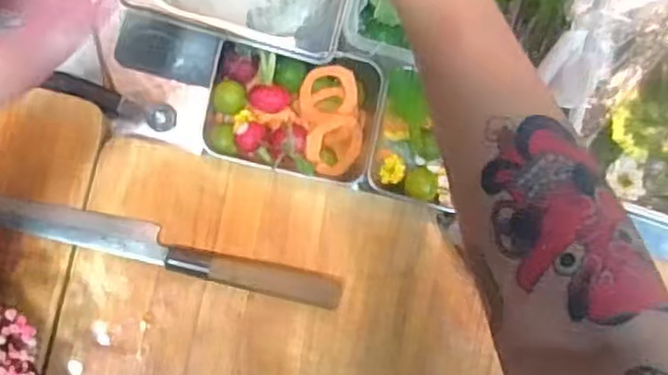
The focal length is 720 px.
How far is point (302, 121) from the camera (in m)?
0.563
